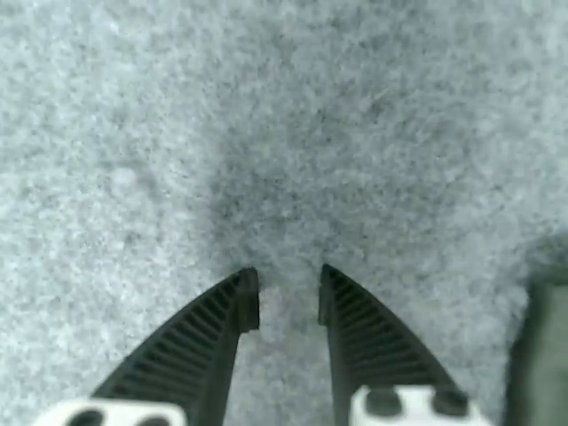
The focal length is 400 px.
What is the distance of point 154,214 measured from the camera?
0.379ft

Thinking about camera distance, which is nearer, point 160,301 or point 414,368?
point 414,368

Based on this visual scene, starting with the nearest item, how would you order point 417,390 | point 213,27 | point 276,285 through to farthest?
point 417,390, point 213,27, point 276,285

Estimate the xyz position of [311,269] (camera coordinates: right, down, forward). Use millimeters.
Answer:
(9, 17, 121)

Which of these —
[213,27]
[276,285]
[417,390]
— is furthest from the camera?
[276,285]

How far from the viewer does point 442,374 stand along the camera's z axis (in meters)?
0.082

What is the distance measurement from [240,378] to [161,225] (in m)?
0.057

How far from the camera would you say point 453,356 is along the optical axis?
0.132 metres

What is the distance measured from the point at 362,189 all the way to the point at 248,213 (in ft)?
0.110

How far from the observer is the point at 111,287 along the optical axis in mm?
121

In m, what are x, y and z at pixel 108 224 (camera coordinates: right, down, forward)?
(-0.050, 0.003, 0.116)

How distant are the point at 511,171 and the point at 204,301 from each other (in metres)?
0.093

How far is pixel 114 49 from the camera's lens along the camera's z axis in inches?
4.05

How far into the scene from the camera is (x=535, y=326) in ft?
0.412

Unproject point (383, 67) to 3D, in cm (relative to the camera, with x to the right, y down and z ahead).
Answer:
(2.7, -3.9, 10.6)

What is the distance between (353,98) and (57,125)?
0.080m

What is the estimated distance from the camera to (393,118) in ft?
0.360

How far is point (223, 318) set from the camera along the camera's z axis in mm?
104

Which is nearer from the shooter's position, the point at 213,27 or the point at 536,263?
the point at 213,27

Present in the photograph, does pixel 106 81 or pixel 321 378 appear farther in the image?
pixel 321 378

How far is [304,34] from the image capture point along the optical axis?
10.3 cm

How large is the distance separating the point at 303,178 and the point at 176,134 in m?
0.037
